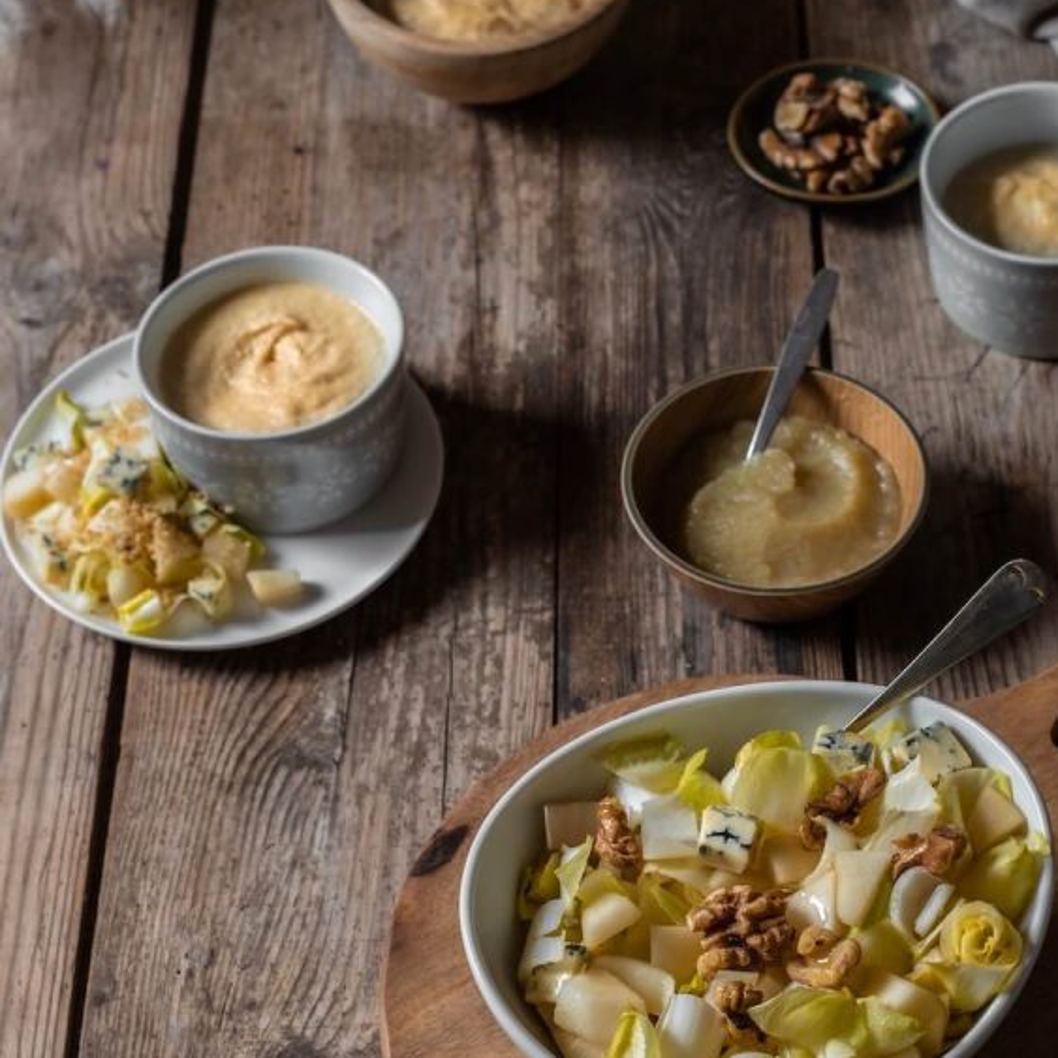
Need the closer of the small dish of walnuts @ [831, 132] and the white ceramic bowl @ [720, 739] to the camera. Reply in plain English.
Depth-wise, of the small dish of walnuts @ [831, 132] and the white ceramic bowl @ [720, 739], the nearer is the white ceramic bowl.
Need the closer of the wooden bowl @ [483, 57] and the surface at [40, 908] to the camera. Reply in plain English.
Depth-wise, of the wooden bowl @ [483, 57] and the surface at [40, 908], the nearer is the surface at [40, 908].
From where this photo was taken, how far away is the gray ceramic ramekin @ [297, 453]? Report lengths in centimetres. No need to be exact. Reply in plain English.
In camera coordinates, the gray ceramic ramekin @ [297, 453] has a depth of 114 cm.
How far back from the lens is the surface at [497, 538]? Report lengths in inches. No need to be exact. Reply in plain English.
The distance between the lens and the surface at [497, 538] is 47 in.
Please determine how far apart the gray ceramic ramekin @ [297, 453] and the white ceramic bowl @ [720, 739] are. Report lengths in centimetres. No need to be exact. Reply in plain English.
The estimated distance from the white ceramic bowl @ [720, 739] to the gray ceramic ramekin @ [297, 453] is 20 cm.
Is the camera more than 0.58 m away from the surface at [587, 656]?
Yes.
